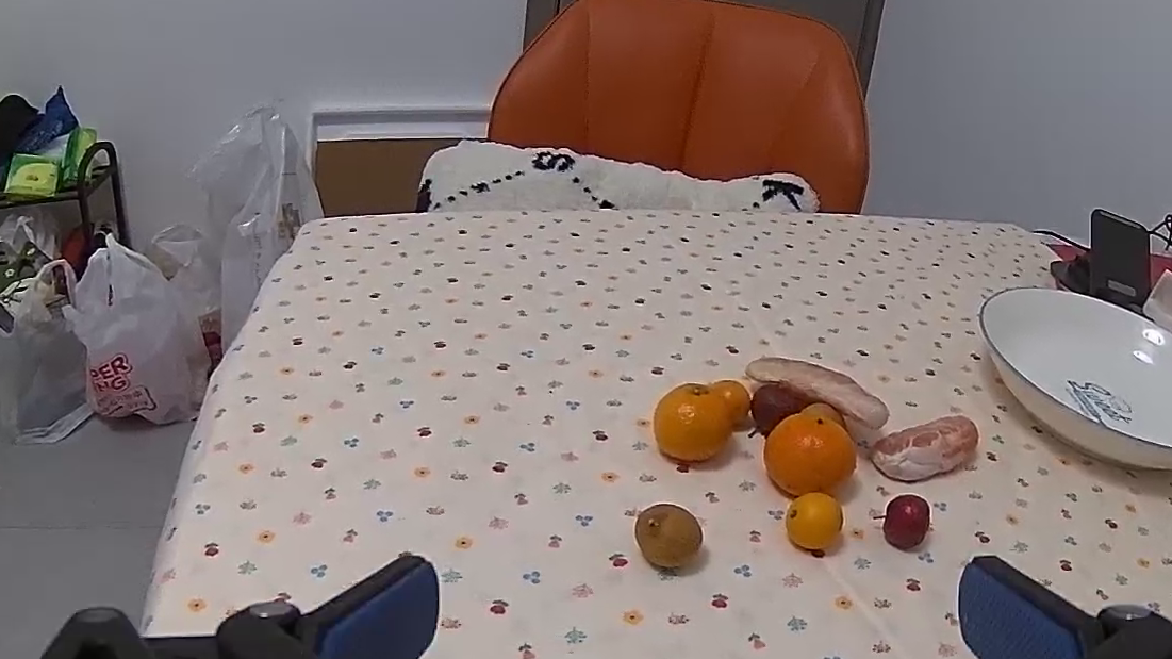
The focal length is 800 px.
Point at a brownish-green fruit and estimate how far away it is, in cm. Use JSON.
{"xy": [665, 530], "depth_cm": 31.6}
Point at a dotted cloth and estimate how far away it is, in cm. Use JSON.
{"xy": [446, 391], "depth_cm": 40.9}
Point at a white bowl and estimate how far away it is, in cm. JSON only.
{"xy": [1126, 391], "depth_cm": 50.7}
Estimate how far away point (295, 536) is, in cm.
30.1
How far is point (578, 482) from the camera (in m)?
0.363
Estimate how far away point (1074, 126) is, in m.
1.286
